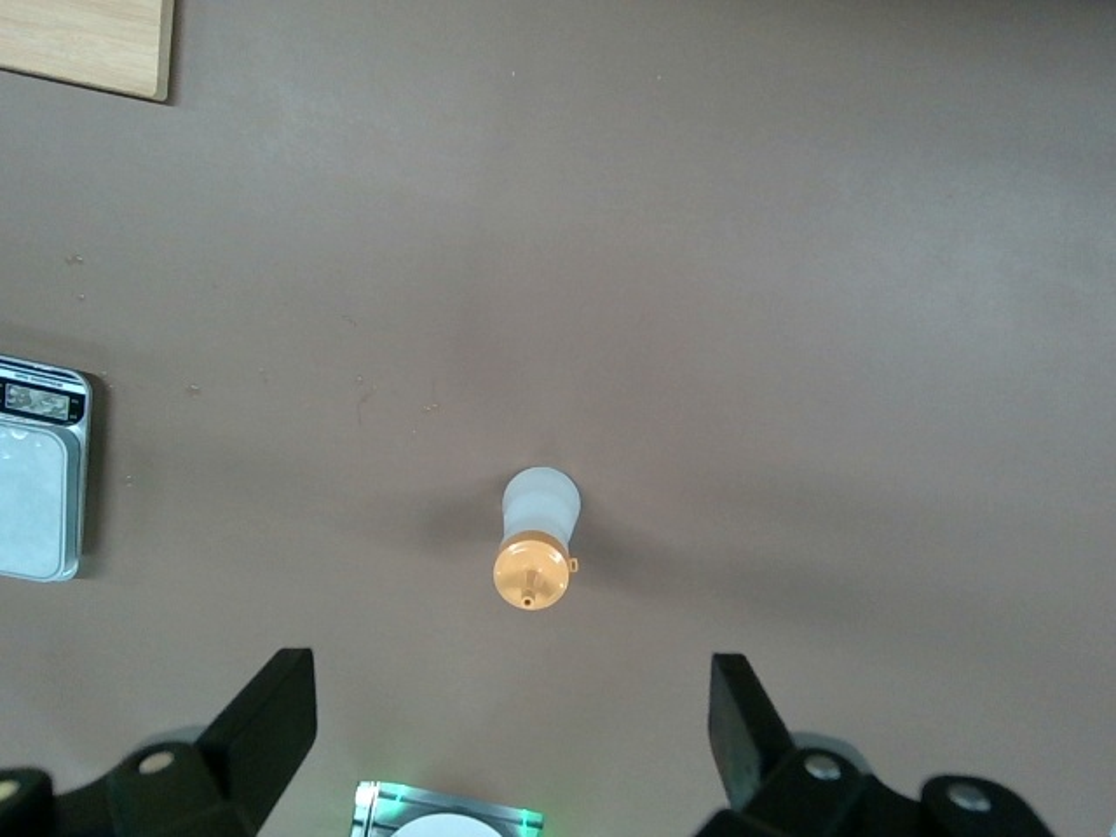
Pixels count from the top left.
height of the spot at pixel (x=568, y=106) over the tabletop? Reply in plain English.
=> Its height is 0.0 centimeters.
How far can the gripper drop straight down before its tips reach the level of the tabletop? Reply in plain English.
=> The drop is 44.8 centimeters.
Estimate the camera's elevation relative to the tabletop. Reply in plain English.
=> The camera is at 59.5 centimeters.
